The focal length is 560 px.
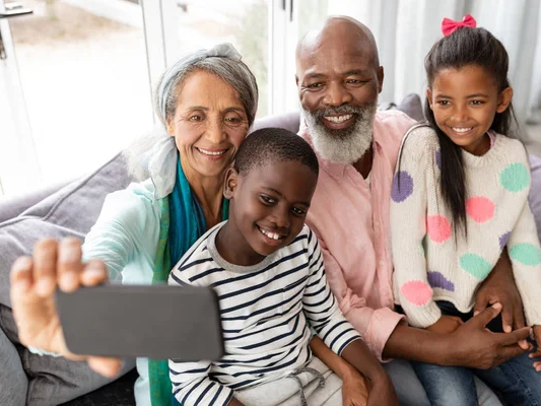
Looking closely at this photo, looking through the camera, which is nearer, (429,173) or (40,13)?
(429,173)

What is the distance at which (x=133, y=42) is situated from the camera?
101 inches

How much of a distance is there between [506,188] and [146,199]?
3.00 feet

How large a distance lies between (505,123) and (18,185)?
1938 mm

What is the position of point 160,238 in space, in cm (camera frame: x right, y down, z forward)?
(-24, 8, 126)

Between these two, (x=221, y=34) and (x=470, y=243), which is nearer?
(x=470, y=243)

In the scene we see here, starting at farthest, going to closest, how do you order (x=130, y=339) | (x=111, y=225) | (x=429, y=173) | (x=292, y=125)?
(x=292, y=125), (x=429, y=173), (x=111, y=225), (x=130, y=339)

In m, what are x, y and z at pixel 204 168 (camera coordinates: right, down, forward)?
(-0.15, -0.08, 1.27)

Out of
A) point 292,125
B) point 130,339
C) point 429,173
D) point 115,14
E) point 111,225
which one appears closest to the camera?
point 130,339

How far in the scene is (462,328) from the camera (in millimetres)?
1411

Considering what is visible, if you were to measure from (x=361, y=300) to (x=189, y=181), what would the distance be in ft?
1.84

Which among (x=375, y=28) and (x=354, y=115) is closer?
(x=354, y=115)

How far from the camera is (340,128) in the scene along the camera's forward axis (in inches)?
57.7

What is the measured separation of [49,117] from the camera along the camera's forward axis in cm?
252

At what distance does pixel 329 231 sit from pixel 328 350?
1.02ft

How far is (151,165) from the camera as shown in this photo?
128 cm

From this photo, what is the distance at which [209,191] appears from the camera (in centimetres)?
136

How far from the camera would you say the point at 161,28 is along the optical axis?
96.4 inches

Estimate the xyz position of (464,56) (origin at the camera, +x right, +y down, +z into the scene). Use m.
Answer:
(0.45, -0.34, 1.31)

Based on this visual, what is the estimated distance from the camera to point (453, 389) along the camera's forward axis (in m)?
1.36

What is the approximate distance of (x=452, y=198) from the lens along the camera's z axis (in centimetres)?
143

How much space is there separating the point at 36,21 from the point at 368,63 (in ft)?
4.79

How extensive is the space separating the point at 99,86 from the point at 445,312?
189 centimetres
